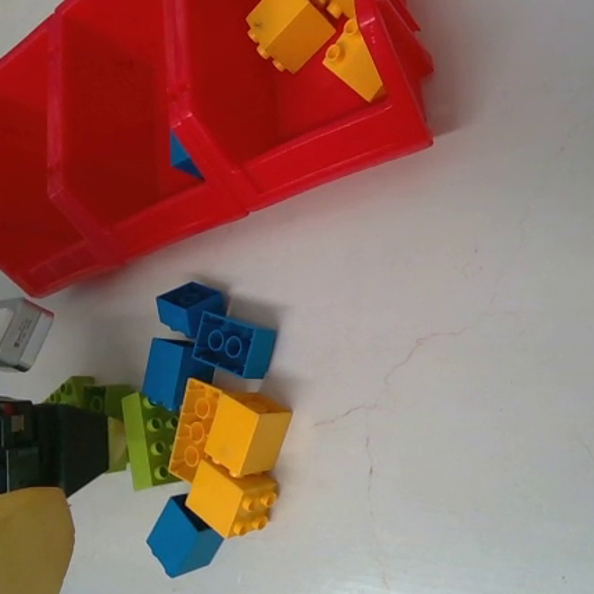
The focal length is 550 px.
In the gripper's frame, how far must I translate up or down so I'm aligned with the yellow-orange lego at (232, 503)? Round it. You'd move 16 cm down.
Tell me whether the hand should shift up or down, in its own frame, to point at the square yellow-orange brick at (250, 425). It's down in the gripper's frame.
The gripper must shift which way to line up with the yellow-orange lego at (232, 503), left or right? Left for the yellow-orange lego at (232, 503).
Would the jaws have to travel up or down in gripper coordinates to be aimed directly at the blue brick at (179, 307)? It's down.
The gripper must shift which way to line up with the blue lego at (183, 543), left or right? Left for the blue lego at (183, 543).
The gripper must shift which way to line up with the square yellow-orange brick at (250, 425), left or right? Left for the square yellow-orange brick at (250, 425).
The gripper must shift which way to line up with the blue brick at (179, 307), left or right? Left for the blue brick at (179, 307).
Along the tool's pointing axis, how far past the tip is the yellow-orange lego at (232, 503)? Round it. 16 cm or so.
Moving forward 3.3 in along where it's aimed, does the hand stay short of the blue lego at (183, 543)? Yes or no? yes
